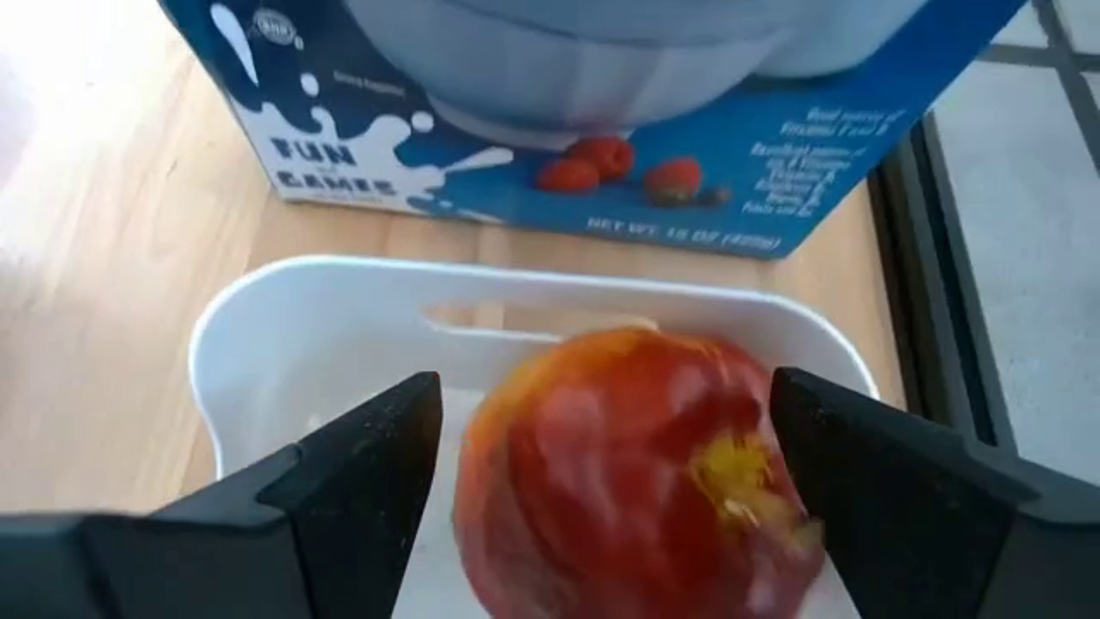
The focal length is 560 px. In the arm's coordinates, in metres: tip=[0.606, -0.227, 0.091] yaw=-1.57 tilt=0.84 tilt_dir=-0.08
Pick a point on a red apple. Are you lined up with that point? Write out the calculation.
Red apple: at (636, 449)
Spot straight below the gripper: (602, 401)
Error right in the image ≈ 0.003 m
Error up in the image ≈ -0.012 m
Image right, in the arm's axes = (cos(yaw), sin(yaw)) = (cos(-1.57), sin(-1.57)) = (0.001, -1.000)
Image up, in the arm's axes = (-sin(yaw), cos(yaw)) = (1.000, 0.001)
Move = error right × image right + error up × image up = 0.003 × (0.001, -1.000) + (-0.012) × (1.000, 0.001) = (-0.012, -0.003) m
New position = tip + move = (0.606, -0.227) + (-0.012, -0.003) = (0.594, -0.230) m
Distance to move = √((-0.012)² + (-0.003)²) = 0.012 m
Lined up (within 0.02 m)? 0.012 < 0.02, so yes
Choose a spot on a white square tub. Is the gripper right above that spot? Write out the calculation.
White square tub: at (344, 282)
Spot straight below the gripper: (602, 401)
Error right in the image ≈ -0.053 m
Error up in the image ≈ 0.023 m
Image right, in the arm's axes = (cos(yaw), sin(yaw)) = (cos(-1.57), sin(-1.57)) = (0.001, -1.000)
Image up, in the arm's axes = (-sin(yaw), cos(yaw)) = (1.000, 0.001)
Move = error right × image right + error up × image up = -0.053 × (0.001, -1.000) + 0.023 × (1.000, 0.001) = (0.023, 0.053) m
New position = tip + move = (0.606, -0.227) + (0.023, 0.053) = (0.629, -0.174) m
Distance to move = √(0.023² + 0.053²) = 0.058 m
Lined up (within 0.02 m)? 0.058 ≥ 0.02, so no
